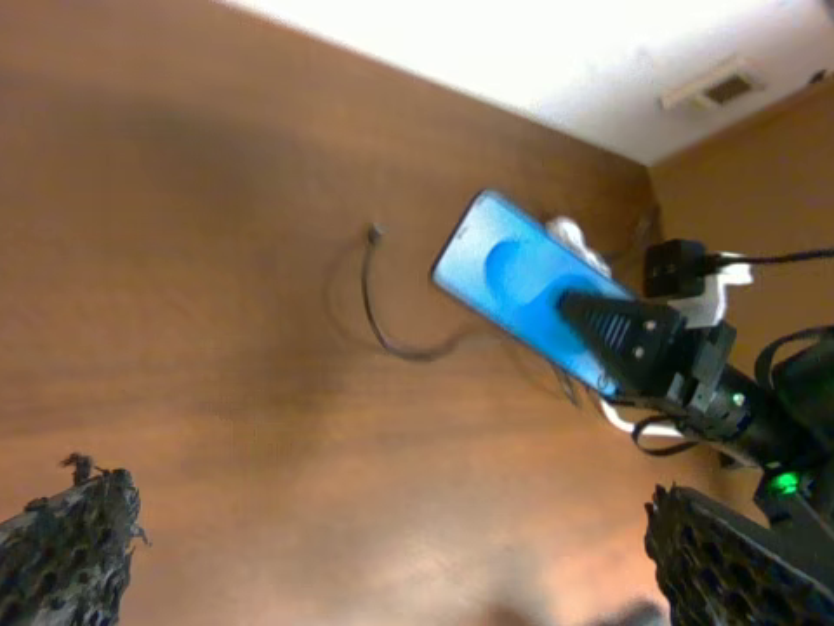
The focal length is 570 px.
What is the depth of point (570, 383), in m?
0.776
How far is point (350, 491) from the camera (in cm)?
51.6
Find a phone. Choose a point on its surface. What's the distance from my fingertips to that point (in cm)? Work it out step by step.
Where the fingertips would meet: at (398, 513), depth ~ 9.5 cm
Phone: at (504, 268), depth ~ 37.5 cm
Ahead = object depth - fingertip depth = 37.5 - 9.5 = 28.0 cm
Right of the fingertips ~ 6.8 cm
Down from the fingertips ~ -6.4 cm
Total distance = sqrt(ahead**2 + right**2 + down**2) = sqrt(28.0**2 + 6.8**2 + (-6.4)**2) = 29.5 cm
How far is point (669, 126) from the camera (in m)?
1.001
